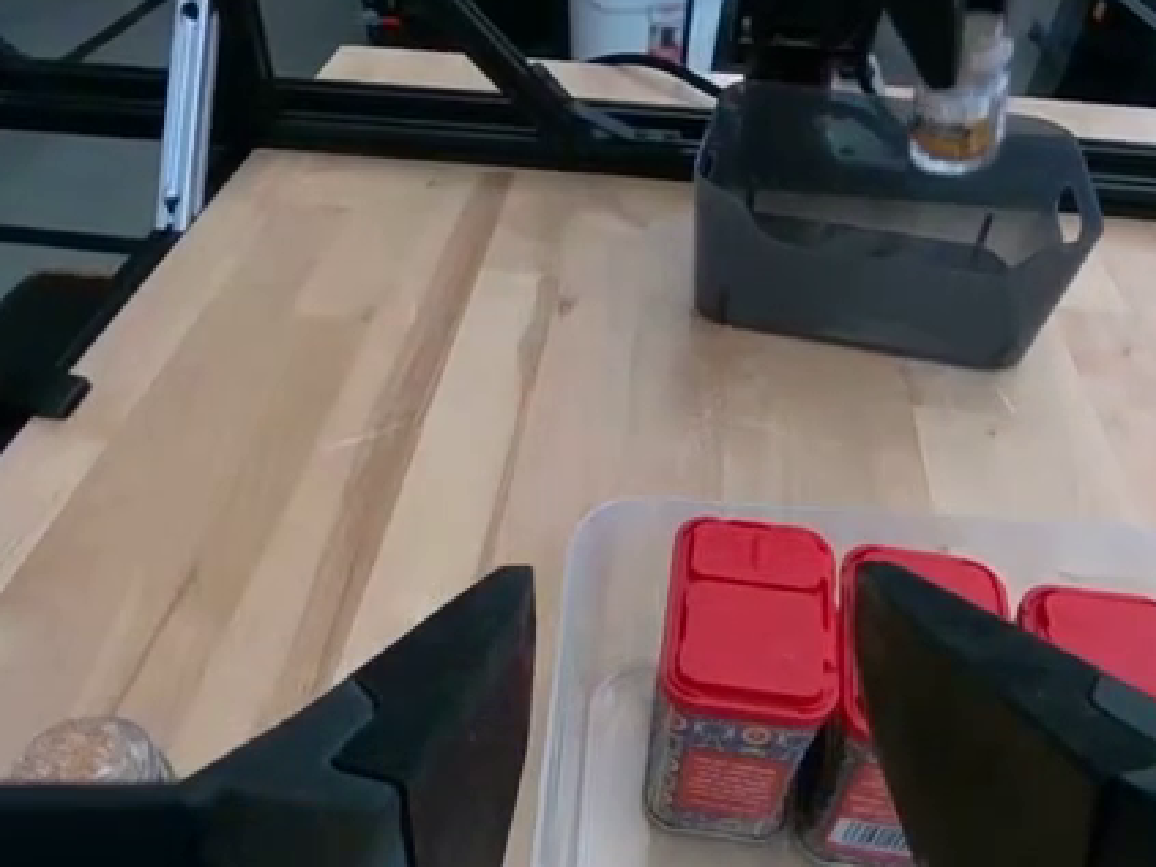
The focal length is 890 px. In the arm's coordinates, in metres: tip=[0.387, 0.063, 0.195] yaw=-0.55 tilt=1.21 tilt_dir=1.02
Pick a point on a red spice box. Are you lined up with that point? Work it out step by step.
Red spice box: at (750, 627)
Going straight down, the gripper lands: below the image
Gap right in the image ≈ 0.029 m
Gap up in the image ≈ 0.079 m
Image right, in the arm's axes = (cos(yaw), sin(yaw)) = (cos(-0.55), sin(-0.55)) = (0.853, -0.523)
Image up, in the arm's axes = (-sin(yaw), cos(yaw)) = (0.523, 0.853)
Move = gap right × image right + gap up × image up = 0.029 × (0.853, -0.523) + 0.079 × (0.523, 0.853) = (0.066, 0.052) m
Target = tip + move = (0.387, 0.063) + (0.066, 0.052) = (0.453, 0.115) m
Distance to move = √(0.066² + 0.052²) = 0.084 m
Lined up (within 0.02 m)? 0.084 ≥ 0.02, so no
